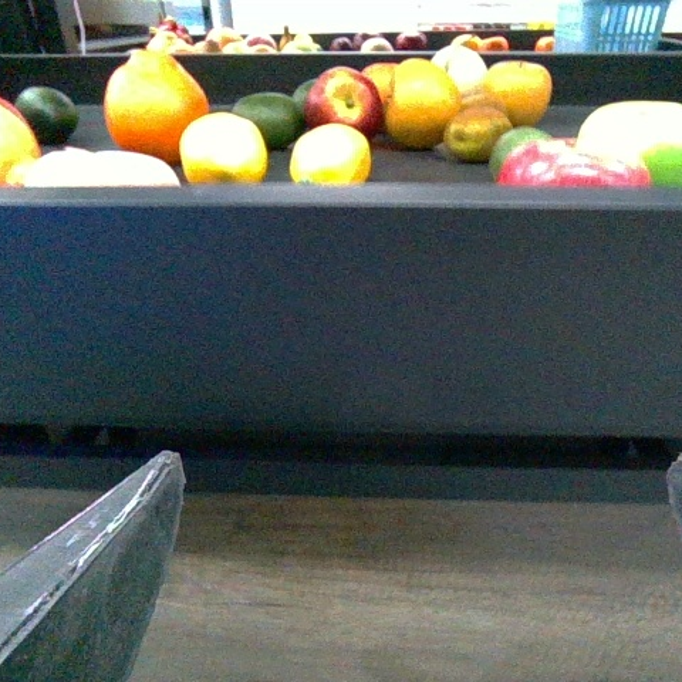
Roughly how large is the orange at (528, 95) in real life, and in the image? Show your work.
Real size ≈ 7.6 cm
Edges: (500, 61), (544, 114)
Size in pixels = sqrt((544 - 500)^2 + (114 - 61)^2) = 69 px
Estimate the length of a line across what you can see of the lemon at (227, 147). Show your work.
Real size ≈ 7.0 cm
Edges: (181, 147), (266, 147)
Size in pixels = 266 - 181 = 85 px
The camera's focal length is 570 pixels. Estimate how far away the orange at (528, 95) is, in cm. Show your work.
Distance = focal length * real size / size in pixels = 570 * 7.6 / 69 = 62.8 cm
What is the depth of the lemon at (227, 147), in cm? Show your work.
Distance = focal length * real size / size in pixels = 570 * 7.0 / 85 = 46.9 cm
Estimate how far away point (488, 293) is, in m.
0.24
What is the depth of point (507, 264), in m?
0.23
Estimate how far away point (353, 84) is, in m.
0.58
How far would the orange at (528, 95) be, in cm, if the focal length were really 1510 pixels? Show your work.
Distance = focal length * real size / size in pixels = 1510 * 7.6 / 69 = 166.3 cm
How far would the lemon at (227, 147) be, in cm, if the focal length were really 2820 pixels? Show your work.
Distance = focal length * real size / size in pixels = 2820 * 7.0 / 85 = 232.2 cm
